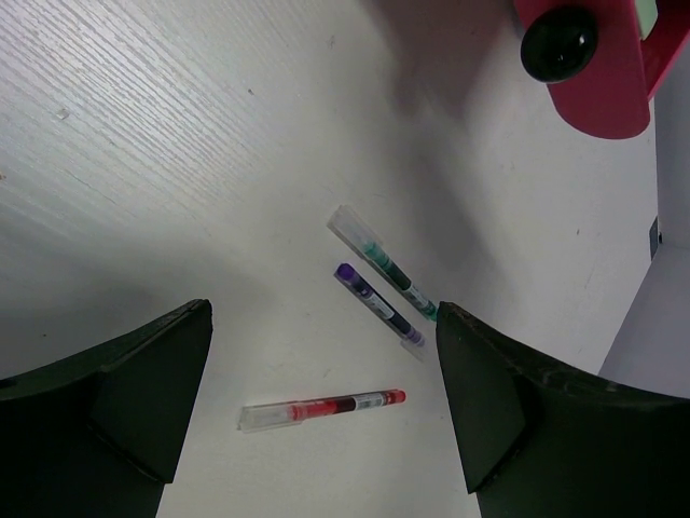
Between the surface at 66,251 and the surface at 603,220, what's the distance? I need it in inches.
23.1

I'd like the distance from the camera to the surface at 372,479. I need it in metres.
0.346

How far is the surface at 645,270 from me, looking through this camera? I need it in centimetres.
76.1

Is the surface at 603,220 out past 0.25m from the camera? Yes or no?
yes

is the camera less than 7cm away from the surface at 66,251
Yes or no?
no

